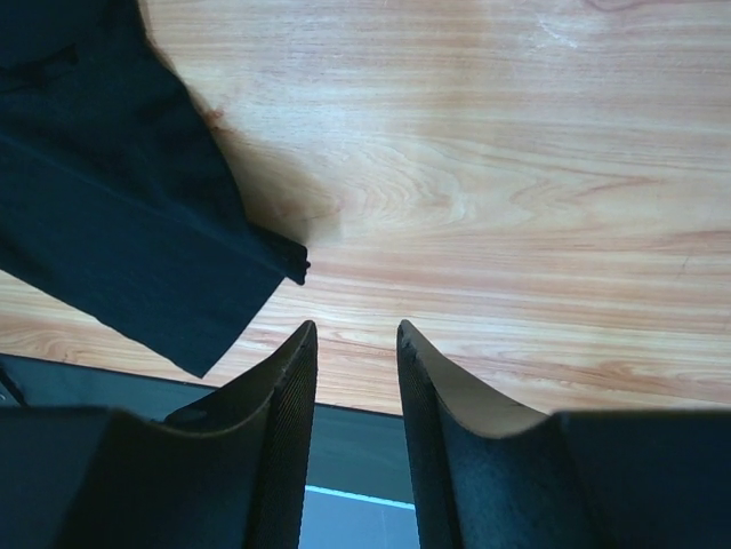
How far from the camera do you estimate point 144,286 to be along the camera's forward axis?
0.276 metres

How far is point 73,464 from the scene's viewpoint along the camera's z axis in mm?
32

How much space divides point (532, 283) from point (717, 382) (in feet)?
0.399

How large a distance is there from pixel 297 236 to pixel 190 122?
0.239ft

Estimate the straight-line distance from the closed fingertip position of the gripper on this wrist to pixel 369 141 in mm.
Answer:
87

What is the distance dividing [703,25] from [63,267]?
0.339 metres

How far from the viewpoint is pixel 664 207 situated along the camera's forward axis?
0.183 meters

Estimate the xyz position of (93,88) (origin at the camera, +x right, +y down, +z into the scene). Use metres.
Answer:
(-0.117, -0.081, 0.192)

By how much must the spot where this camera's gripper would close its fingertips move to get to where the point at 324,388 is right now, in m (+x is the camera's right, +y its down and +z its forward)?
(-0.024, 0.060, 0.159)

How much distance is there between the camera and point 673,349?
0.228 m

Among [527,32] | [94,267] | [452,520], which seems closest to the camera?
[452,520]

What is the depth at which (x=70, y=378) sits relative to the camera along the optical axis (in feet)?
1.195

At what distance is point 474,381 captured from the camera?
95mm

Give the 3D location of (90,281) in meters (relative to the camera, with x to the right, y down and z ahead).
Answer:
(-0.174, 0.006, 0.283)

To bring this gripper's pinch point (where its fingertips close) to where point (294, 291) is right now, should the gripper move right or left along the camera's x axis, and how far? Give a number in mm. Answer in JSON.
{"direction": "left", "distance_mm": 37}

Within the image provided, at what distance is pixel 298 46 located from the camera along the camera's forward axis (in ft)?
0.563

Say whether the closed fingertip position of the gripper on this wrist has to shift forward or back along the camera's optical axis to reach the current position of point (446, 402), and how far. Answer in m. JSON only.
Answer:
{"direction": "back", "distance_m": 0.067}

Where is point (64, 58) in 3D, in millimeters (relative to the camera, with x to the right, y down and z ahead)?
(-123, -89, 181)

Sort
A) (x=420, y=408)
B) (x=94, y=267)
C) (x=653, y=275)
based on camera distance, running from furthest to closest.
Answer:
1. (x=94, y=267)
2. (x=653, y=275)
3. (x=420, y=408)

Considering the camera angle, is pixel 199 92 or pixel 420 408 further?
pixel 199 92

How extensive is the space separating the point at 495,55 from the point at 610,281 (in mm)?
120

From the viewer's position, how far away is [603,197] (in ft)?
0.608

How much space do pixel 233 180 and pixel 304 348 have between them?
0.125m

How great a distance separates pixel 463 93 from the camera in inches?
6.72

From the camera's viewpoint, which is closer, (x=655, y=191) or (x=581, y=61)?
(x=581, y=61)

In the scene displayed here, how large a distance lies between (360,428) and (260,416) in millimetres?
270
